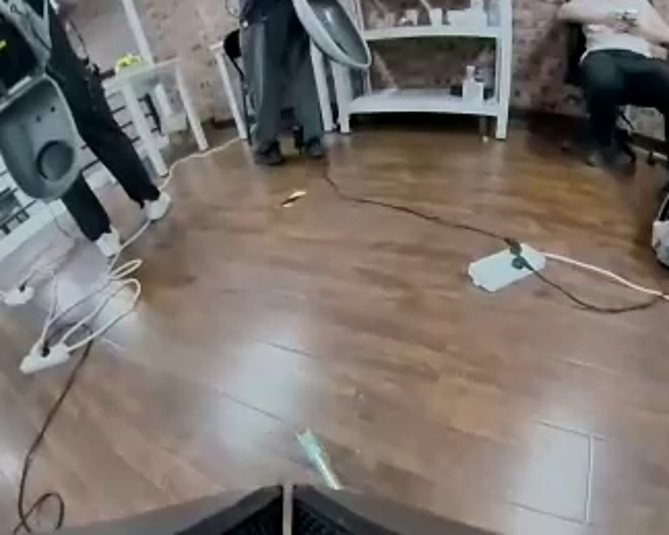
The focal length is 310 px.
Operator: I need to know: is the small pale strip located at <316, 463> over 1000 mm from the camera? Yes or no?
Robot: no
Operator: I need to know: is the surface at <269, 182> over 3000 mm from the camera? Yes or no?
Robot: no
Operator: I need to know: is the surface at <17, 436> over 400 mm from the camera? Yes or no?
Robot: yes
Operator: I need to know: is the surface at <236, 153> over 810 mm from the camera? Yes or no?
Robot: yes
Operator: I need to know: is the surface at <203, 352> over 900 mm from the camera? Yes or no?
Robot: no
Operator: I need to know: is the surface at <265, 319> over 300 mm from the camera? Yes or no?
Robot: yes
